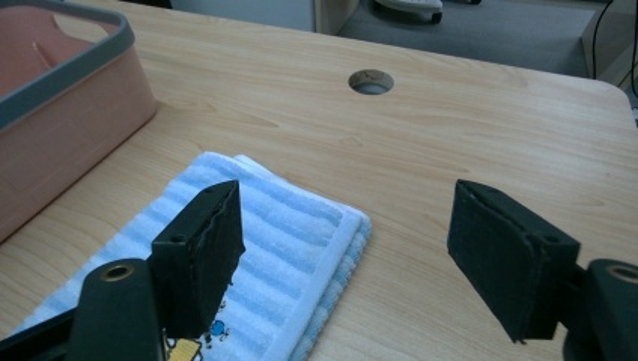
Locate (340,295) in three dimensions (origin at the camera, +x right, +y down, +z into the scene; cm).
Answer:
(1.4, 7.3, 20.6)

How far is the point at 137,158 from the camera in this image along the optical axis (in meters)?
0.293

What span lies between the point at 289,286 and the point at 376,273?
0.059 m

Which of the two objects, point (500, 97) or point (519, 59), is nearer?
point (500, 97)

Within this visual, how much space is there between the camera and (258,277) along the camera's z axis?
203 millimetres

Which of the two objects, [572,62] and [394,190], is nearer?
[394,190]

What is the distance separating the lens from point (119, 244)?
21.3cm

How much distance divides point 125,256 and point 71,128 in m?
0.123

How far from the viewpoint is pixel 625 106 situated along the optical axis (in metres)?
0.316

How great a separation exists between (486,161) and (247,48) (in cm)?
31.0

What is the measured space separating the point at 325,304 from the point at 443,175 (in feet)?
0.478

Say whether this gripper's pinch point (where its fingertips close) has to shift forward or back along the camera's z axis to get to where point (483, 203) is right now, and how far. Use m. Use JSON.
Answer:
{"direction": "back", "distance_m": 0.030}

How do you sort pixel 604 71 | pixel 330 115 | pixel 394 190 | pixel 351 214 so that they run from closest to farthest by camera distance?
pixel 351 214 < pixel 394 190 < pixel 330 115 < pixel 604 71

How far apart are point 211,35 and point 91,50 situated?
0.736 ft

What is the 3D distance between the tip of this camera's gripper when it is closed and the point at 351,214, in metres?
0.113

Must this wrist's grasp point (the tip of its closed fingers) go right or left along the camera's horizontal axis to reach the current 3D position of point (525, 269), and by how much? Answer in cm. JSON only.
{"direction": "right", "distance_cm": 3.4}

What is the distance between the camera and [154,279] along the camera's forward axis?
0.063 m

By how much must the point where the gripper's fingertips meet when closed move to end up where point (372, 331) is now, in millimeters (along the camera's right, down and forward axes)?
(23, 83, 79)

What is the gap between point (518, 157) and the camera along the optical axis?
27.8cm

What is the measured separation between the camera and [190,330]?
6.9cm

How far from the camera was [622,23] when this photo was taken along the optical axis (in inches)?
45.03

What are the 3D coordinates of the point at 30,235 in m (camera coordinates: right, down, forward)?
(-0.217, 0.042, 0.245)

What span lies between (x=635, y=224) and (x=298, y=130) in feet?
0.881

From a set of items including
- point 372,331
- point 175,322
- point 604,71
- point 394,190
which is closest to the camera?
point 175,322

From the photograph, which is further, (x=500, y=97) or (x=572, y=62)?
(x=572, y=62)

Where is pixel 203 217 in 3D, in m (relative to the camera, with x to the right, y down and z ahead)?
(-0.026, 0.008, 0.074)

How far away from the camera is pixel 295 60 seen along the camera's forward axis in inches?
15.42
